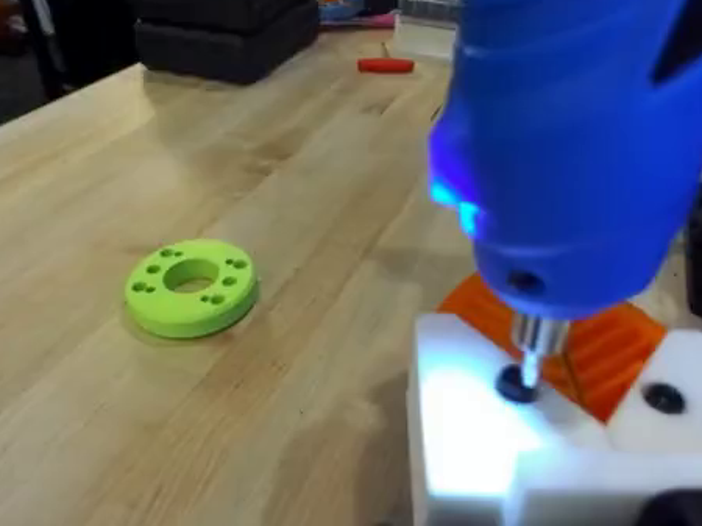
How far away does the lime-green round disc at column 191, row 292 sit from the point where this was shot? Around 16.2 inches
Tell me how wide the lime-green round disc at column 191, row 292 is. Around 3.3 inches
